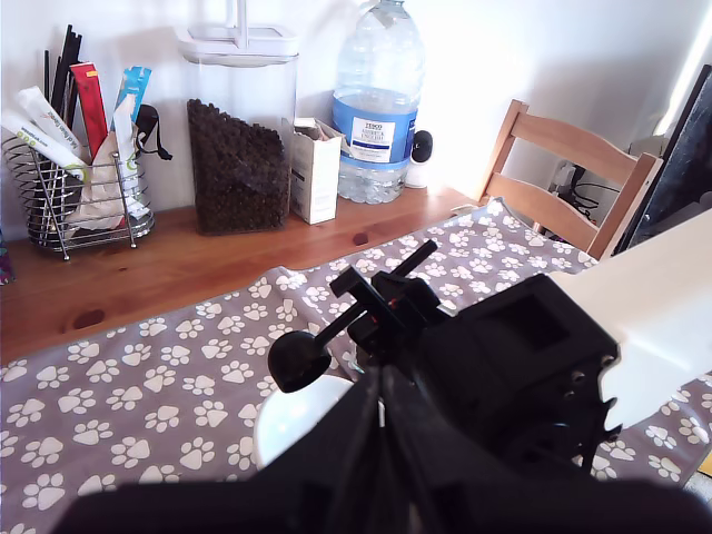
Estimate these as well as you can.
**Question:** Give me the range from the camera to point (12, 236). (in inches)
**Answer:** Roughly 28 inches.

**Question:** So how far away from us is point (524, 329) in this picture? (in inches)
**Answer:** I'd say 8 inches.

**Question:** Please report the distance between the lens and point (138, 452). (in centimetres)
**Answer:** I'd estimate 46 centimetres.

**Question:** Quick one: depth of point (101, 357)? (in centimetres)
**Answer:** Looks like 54 centimetres.

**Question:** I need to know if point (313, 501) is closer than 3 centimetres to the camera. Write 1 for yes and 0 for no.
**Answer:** 0

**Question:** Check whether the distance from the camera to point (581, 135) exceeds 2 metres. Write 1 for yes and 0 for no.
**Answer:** 0

